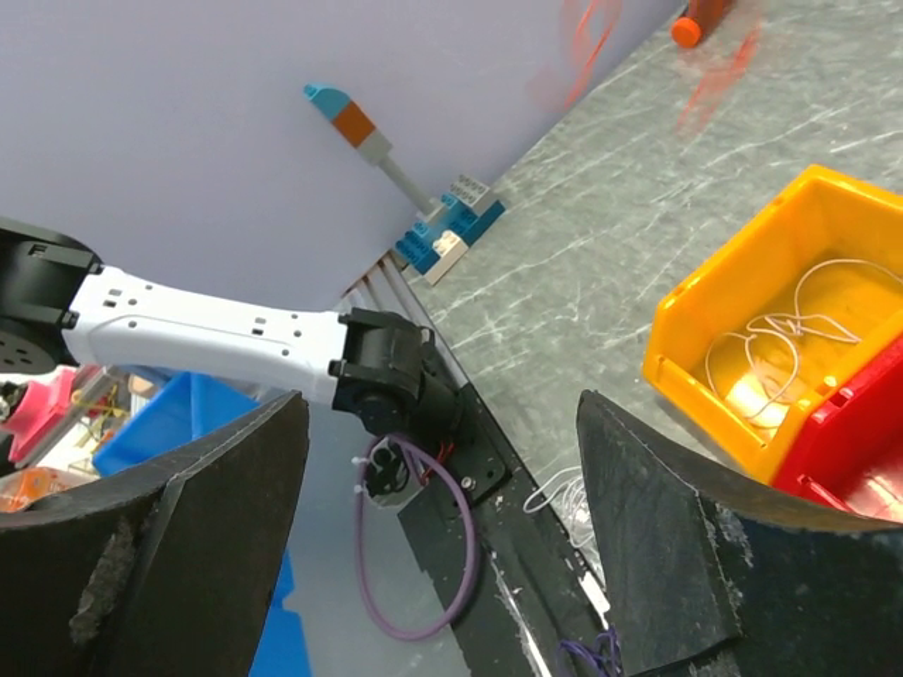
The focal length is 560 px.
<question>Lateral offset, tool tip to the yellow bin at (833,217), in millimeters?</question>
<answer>right 260 mm</answer>
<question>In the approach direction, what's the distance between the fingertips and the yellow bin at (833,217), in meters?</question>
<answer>about 0.226 m</answer>
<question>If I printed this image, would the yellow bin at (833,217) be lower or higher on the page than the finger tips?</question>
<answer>higher</answer>
